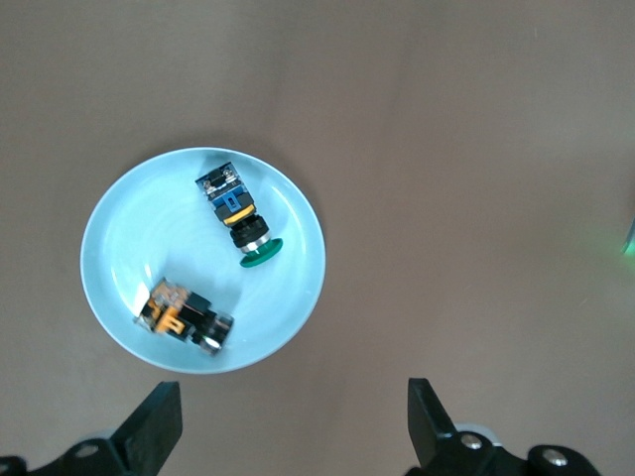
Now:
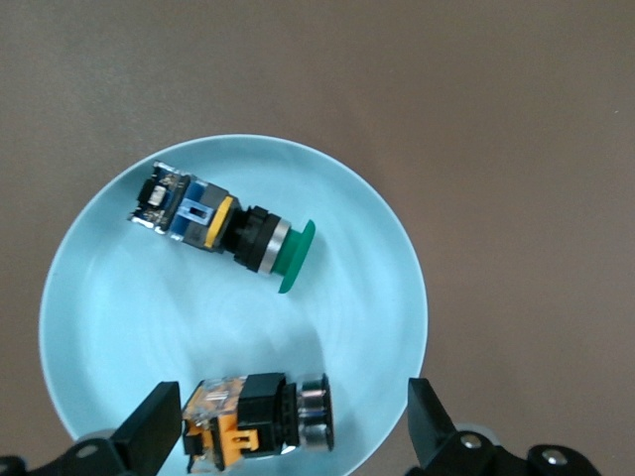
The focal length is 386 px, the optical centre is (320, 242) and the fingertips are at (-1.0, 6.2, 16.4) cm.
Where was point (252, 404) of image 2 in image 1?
[190, 311]
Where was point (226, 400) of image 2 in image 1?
[176, 299]
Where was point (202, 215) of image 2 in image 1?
[233, 205]
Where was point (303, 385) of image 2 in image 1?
[220, 317]
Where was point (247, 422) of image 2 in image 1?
[182, 318]
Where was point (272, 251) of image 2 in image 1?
[252, 246]
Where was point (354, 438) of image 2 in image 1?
[223, 357]
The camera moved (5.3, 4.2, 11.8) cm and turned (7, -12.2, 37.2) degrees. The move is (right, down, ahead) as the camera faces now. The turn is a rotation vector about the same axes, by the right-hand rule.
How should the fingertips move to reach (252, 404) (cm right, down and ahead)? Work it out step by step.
In image 1: (190, 311)
Lens distortion: small
Without the rotation = (190, 311) rotated by (-7, 12.2, -37.2) degrees = (350, 395)
Parallax in x = 350 - 252 = 98 px
Pixels from centre = 350 - 320 = 30 px
Depth = (focal length * move right - pixels from centre * move ahead) / parallax = (386 * 5.3 - 30 * 11.8) / 98 = (2045.8 - 354) / 98 = 1691.8 / 98 = 17.3 cm
Right of the camera = (x - centre x) * depth / focal length = (252 - 320) * 17.3 / 386 = -3.0 cm
Down from the camera = (y - centre y) * depth / focal length = (404 - 242) * 17.3 / 386 = 7.3 cm
Offset = (right, down, depth) - fingertips = (-3.0, 7.3, 17.3) - (-1.0, 6.2, 16.4) = (-2.0, 1.1, 0.9) cm
Between the fingers? maybe
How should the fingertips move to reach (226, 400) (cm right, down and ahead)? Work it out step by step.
In image 1: (176, 299)
Lens distortion: small
Without the rotation = (176, 299) rotated by (-7, 12.2, -37.2) degrees = (332, 392)
Parallax in x = 332 - 226 = 106 px
Pixels from centre = 332 - 320 = 12 px
Depth = (focal length * move right - pixels from centre * move ahead) / parallax = (386 * 5.3 - 12 * 11.8) / 106 = (2045.8 - 141.6) / 106 = 1904.2 / 106 = 18.0 cm
Right of the camera = (x - centre x) * depth / focal length = (226 - 320) * 18.0 / 386 = -4.4 cm
Down from the camera = (y - centre y) * depth / focal length = (400 - 242) * 18.0 / 386 = 7.4 cm
Offset = (right, down, depth) - fingertips = (-4.4, 7.4, 18.0) - (-1.0, 6.2, 16.4) = (-3.4, 1.2, 1.6) cm
Between the fingers? maybe
